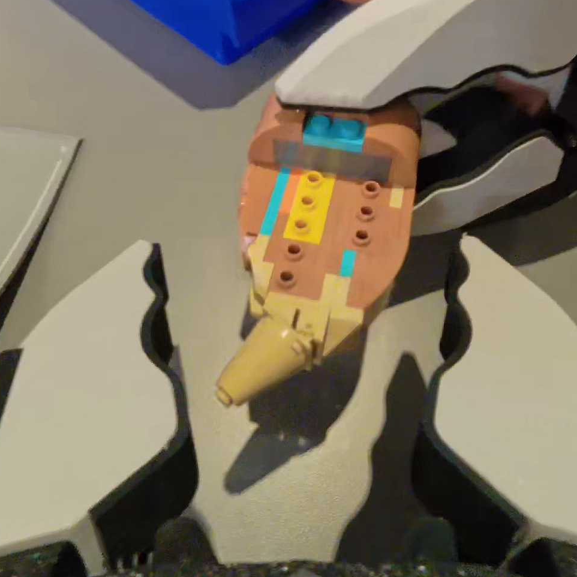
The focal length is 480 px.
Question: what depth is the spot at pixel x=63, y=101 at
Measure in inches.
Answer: About 9.4 inches.

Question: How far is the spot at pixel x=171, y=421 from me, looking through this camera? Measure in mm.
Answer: The camera is 76 millimeters from the spot at pixel x=171, y=421.

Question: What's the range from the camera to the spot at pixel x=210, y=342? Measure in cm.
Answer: About 18.9 centimeters from the camera.

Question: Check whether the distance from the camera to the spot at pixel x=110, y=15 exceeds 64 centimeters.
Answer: no

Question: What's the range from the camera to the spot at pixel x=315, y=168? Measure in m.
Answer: I'd say 0.129 meters.

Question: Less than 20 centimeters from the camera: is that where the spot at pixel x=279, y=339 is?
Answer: yes

